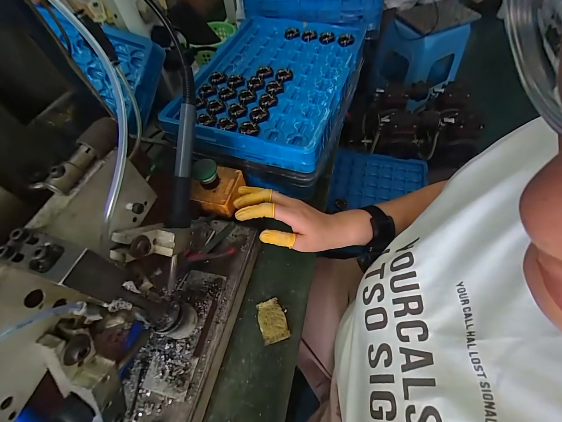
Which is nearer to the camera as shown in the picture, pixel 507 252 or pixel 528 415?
pixel 528 415

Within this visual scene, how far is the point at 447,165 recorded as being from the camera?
93.3 cm

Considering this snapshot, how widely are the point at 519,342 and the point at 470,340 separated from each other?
0.106 feet

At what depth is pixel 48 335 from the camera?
0.515 ft

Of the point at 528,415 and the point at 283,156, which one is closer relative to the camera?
the point at 528,415

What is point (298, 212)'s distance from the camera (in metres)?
0.36

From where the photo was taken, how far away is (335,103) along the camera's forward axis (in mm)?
443

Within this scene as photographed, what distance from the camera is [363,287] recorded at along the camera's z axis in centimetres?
31.0

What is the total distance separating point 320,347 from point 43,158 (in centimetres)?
50.5

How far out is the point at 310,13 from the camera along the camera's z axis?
2.317ft

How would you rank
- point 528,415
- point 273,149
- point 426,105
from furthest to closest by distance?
point 426,105
point 273,149
point 528,415

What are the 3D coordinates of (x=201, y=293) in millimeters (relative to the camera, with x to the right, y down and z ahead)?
(-96, 99, 319)

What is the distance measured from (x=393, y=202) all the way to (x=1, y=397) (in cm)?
44.7

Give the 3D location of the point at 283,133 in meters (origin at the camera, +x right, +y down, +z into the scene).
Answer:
(0.003, -0.122, 0.413)

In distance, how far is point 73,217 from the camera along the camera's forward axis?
162 millimetres

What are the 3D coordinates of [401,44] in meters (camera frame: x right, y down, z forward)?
(0.577, -0.792, 1.259)

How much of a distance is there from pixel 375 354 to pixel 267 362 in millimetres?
138

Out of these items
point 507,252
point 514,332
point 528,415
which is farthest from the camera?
point 507,252

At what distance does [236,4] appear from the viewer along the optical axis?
0.79m

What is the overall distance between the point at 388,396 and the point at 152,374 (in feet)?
0.77

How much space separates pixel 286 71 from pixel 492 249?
0.43m

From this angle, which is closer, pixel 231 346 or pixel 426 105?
pixel 231 346

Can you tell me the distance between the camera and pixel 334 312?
1.618ft
